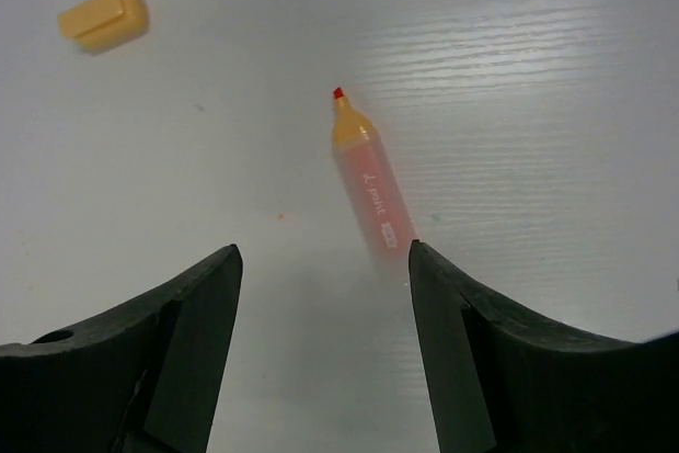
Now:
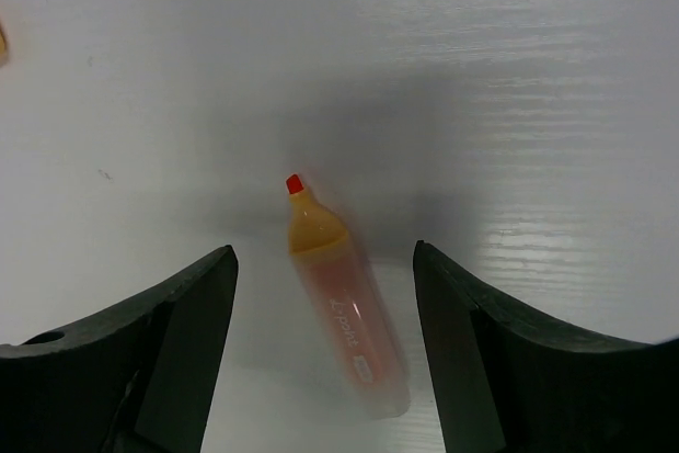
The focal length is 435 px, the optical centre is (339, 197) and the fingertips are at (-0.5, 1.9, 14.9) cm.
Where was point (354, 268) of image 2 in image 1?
[381, 155]
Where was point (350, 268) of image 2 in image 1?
[378, 155]
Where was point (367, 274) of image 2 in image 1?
[390, 164]
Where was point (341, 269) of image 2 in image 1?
[371, 154]
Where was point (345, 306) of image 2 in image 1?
[375, 180]
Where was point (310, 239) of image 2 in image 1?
[348, 131]
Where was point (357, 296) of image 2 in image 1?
[384, 176]
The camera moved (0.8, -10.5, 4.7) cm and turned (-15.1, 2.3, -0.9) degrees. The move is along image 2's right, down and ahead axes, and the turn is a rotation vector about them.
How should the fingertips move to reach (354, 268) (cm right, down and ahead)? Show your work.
In image 1: (381, 155)
Lens distortion: small
Corrected for the turn = (381, 155) rotated by (15.1, -2.3, 0.9) degrees = (367, 34)
Disparity in y = 34 − 268 = -234 px
Pixels from centre = 34 − 197 = -163 px
Depth = (focal length × move down − pixels from centre × move ahead) ÷ disparity = (435 × (-10.5) − (-163) × 4.7) ÷ (-234) = (-4567.5 − (-766.1)) ÷ (-234) = -3801.4 ÷ (-234) = 16.2 cm
Right of the camera = (x − centre x) × depth ÷ focal length = (354 − 339) × 16.2 ÷ 435 = 0.6 cm
Down from the camera = (y − centre y) × depth ÷ focal length = (268 − 197) × 16.2 ÷ 435 = 2.6 cm
Offset = (right, down, depth) − fingertips = (0.6, 2.6, 16.2) − (-0.5, 1.9, 14.9) = (1.1, 0.7, 1.3) cm
Is that point where the fingertips would close? maybe
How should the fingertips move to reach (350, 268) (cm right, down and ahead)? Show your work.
In image 1: (378, 155)
Lens distortion: small
Corrected for the turn = (378, 155) rotated by (15.1, -2.3, 0.9) degrees = (364, 34)
Disparity in y = 34 − 268 = -234 px
Pixels from centre = 34 − 197 = -163 px
Depth = (focal length × move down − pixels from centre × move ahead) ÷ disparity = (435 × (-10.5) − (-163) × 4.7) ÷ (-234) = (-4567.5 − (-766.1)) ÷ (-234) = -3801.4 ÷ (-234) = 16.2 cm
Right of the camera = (x − centre x) × depth ÷ focal length = (350 − 339) × 16.2 ÷ 435 = 0.4 cm
Down from the camera = (y − centre y) × depth ÷ focal length = (268 − 197) × 16.2 ÷ 435 = 2.6 cm
Offset = (right, down, depth) − fingertips = (0.4, 2.6, 16.2) − (-0.5, 1.9, 14.9) = (0.9, 0.7, 1.3) cm
Is that point where the fingertips would close? maybe
